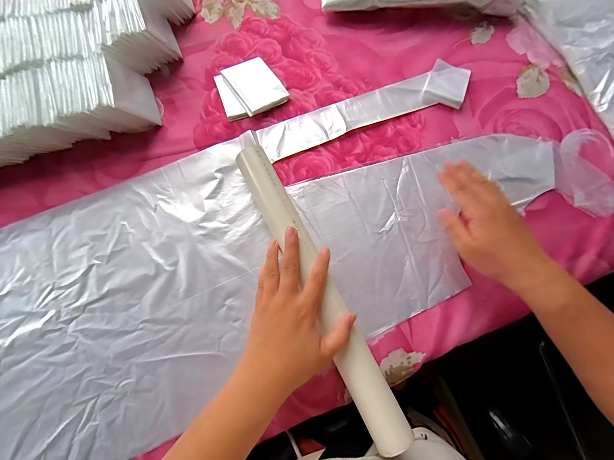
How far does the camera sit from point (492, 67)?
16.65 inches

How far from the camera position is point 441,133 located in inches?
15.61

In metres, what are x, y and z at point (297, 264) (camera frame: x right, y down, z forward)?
(-0.010, 0.037, 0.297)

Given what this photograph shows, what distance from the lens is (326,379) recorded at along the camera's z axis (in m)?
0.314

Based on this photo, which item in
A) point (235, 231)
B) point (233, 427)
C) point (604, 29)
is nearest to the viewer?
point (233, 427)

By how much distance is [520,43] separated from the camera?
0.434m

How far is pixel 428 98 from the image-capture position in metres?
0.405

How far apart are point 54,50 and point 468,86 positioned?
56.8 centimetres

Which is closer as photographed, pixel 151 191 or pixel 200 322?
pixel 200 322

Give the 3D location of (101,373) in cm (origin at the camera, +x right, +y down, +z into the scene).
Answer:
(-22.7, 15.9, 31.0)

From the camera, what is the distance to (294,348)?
0.855ft

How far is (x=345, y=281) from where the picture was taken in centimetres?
34.2

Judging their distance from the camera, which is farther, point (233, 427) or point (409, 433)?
point (409, 433)

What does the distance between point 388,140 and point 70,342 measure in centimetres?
46.3

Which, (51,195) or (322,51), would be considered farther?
(322,51)

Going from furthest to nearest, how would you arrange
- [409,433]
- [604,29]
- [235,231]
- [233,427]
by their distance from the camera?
1. [604,29]
2. [235,231]
3. [409,433]
4. [233,427]

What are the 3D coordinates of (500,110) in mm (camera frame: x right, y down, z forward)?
(281, -173, 407)

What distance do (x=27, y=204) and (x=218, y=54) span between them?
33.0 centimetres

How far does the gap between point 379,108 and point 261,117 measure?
0.555 ft

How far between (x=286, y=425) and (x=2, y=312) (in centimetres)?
35.0

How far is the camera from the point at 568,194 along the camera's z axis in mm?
372

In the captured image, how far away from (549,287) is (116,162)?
516 millimetres

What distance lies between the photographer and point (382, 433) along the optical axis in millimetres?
269
